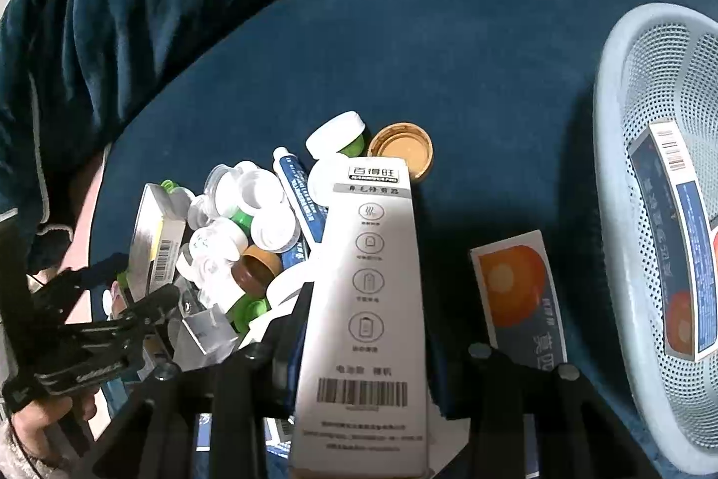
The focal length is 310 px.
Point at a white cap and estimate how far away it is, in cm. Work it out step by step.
Location: (347, 127)
Endpoints: (309, 152), (360, 118)
Apparent size = sqrt((360 - 309)^2 + (152 - 118)^2) = 61 px
Real size ≈ 4.0 cm
Distance = focal length * real size / apparent size = 310 * 4.0 / 61 = 20.3 cm
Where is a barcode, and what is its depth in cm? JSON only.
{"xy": [336, 391], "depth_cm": 7.4}
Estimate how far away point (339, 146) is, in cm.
19.1
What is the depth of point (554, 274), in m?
0.144
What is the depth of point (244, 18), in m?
0.293
